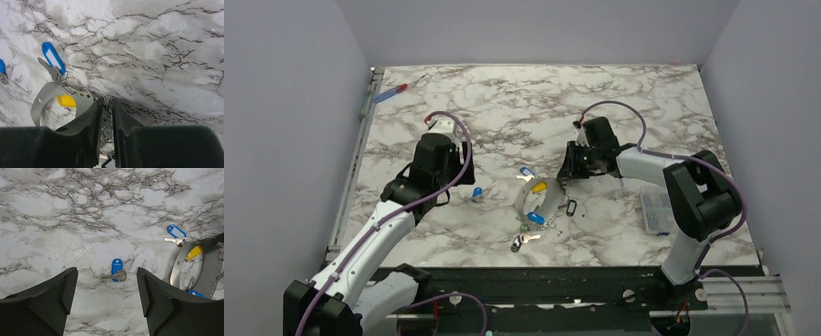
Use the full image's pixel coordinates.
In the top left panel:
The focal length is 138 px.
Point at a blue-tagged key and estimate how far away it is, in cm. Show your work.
Position in the image: (53, 59)
Endpoints: (43, 42), (63, 75)
Size in the image = √((63 - 43)² + (75 - 42)²) = 39 px
Actual size ≈ 5.0 cm
Distance = focal length · actual size / size in the image = 138 · 5.0 / 39 = 17.7 cm
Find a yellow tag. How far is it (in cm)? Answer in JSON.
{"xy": [66, 101], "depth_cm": 18.8}
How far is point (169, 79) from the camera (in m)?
0.120
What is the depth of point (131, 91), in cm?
14.2
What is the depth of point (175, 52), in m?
0.112
